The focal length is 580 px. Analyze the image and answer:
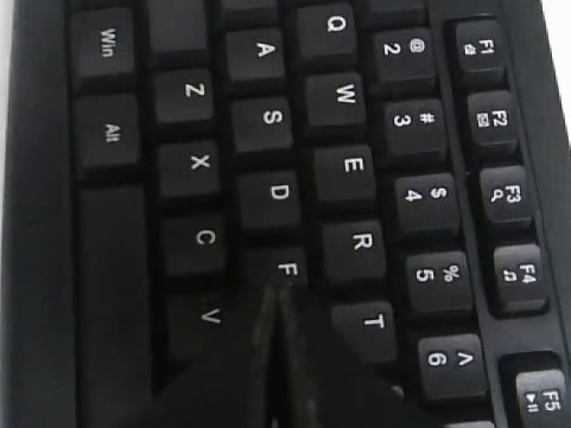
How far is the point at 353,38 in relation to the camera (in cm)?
14.9

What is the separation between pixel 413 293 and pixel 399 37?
6.4 centimetres

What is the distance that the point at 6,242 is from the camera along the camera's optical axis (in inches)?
5.77

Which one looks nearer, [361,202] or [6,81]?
[361,202]

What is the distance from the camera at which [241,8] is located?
150 mm

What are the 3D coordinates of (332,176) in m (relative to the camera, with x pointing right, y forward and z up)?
(0.012, 0.143, 0.009)

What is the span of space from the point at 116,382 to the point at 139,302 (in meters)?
0.018

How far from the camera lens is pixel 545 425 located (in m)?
0.135

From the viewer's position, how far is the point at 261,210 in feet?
0.465

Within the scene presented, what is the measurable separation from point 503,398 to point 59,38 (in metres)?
0.141

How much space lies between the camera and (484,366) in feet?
0.457

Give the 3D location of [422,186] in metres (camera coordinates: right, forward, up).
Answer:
(0.033, 0.143, 0.007)

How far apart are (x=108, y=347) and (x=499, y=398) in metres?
0.091

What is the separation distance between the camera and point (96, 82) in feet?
0.485

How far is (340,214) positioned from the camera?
144 millimetres

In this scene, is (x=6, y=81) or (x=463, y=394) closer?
(x=463, y=394)

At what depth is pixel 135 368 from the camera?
136 mm

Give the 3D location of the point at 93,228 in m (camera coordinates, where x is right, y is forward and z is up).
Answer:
(-0.047, 0.141, -0.003)

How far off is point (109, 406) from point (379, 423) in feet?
0.284

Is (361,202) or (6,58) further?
(6,58)
